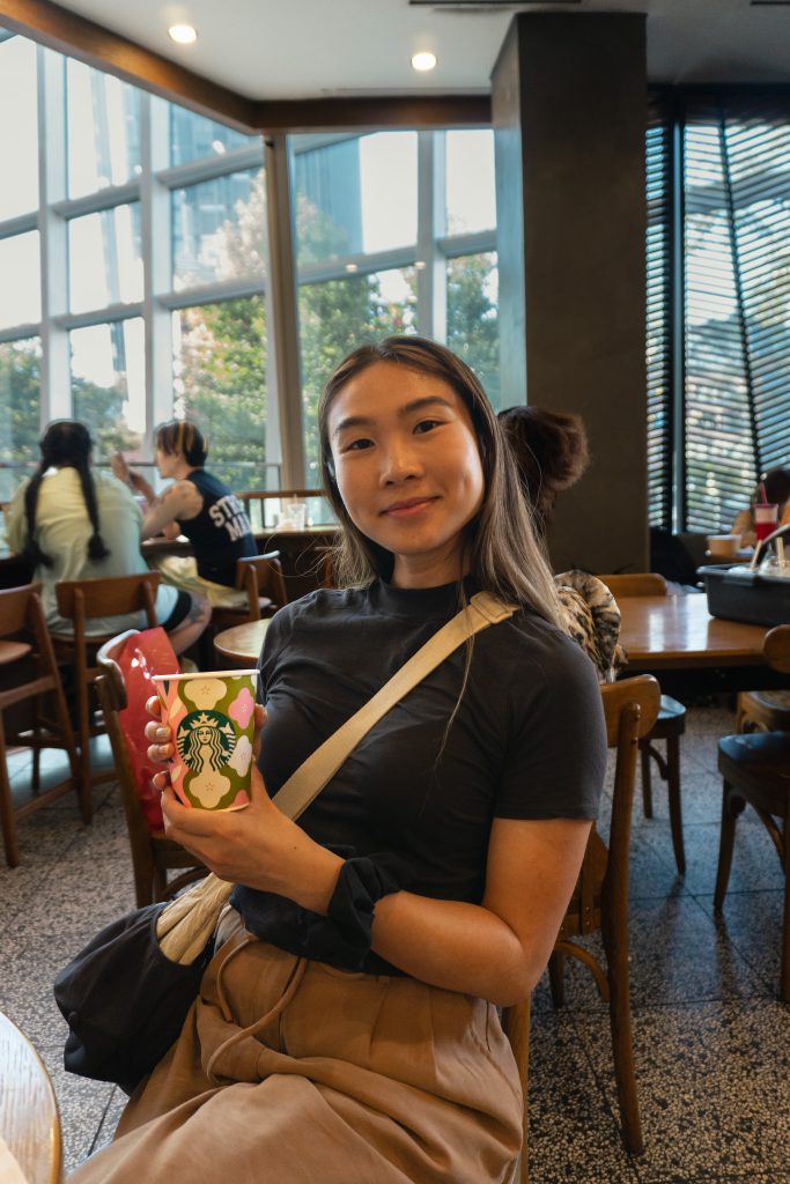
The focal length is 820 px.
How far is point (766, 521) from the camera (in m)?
2.96
